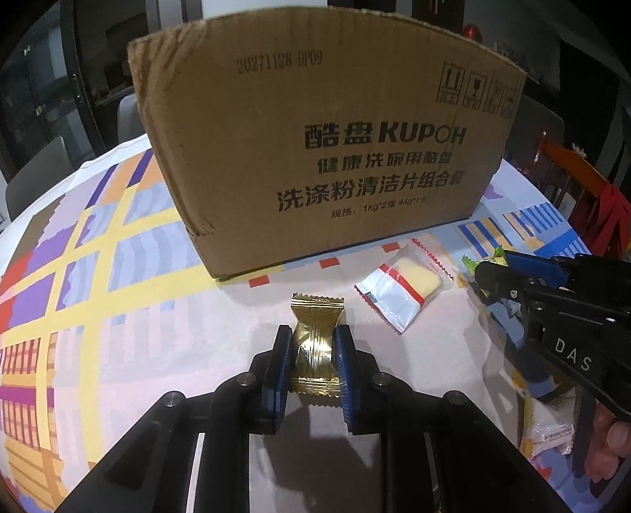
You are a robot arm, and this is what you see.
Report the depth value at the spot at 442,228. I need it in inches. 7.7 inches.
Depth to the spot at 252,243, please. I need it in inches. 5.6 inches.
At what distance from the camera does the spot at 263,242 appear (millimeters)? 145 millimeters.
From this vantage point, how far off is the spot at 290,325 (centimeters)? 14.2 centimeters.
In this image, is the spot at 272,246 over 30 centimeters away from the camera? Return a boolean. False
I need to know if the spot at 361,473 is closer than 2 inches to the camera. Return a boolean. False
